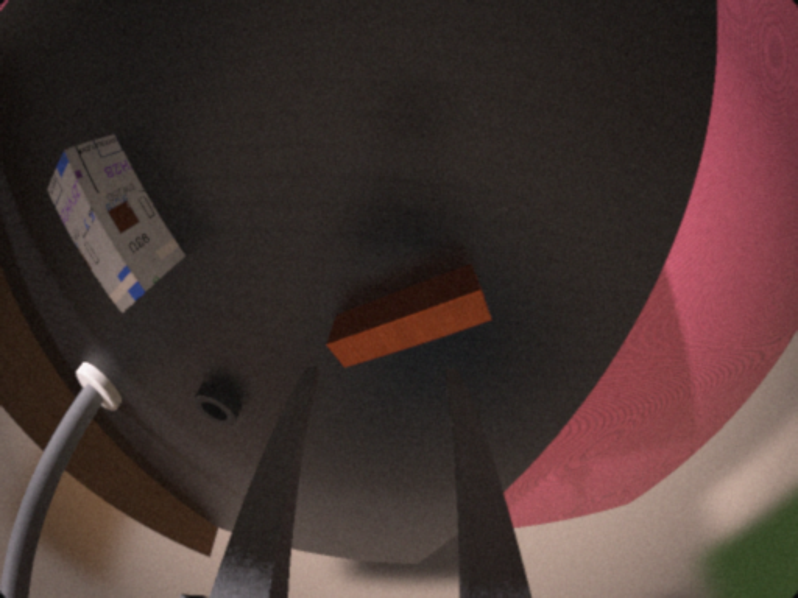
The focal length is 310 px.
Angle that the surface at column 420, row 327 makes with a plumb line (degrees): 90
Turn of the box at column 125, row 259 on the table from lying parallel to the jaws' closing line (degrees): 66
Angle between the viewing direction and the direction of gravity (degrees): 34
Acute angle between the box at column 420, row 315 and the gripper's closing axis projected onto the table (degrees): 25
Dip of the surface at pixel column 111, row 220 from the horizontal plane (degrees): 90
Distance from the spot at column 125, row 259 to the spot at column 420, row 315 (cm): 18
